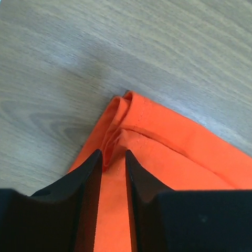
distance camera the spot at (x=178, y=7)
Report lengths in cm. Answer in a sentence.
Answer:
The distance between the lens and the spot at (x=178, y=7) is 16.1cm.
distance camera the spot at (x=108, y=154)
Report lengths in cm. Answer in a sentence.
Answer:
The distance between the lens and the spot at (x=108, y=154) is 16.9cm.
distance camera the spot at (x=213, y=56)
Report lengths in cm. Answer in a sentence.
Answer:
The distance between the lens and the spot at (x=213, y=56) is 17.5cm.
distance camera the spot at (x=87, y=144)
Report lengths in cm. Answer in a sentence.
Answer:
The distance between the lens and the spot at (x=87, y=144) is 16.9cm.
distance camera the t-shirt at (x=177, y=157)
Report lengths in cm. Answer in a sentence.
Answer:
The distance between the lens and the t-shirt at (x=177, y=157) is 18.4cm.
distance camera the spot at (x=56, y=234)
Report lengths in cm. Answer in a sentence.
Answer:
The distance between the lens and the spot at (x=56, y=234) is 4.0cm.
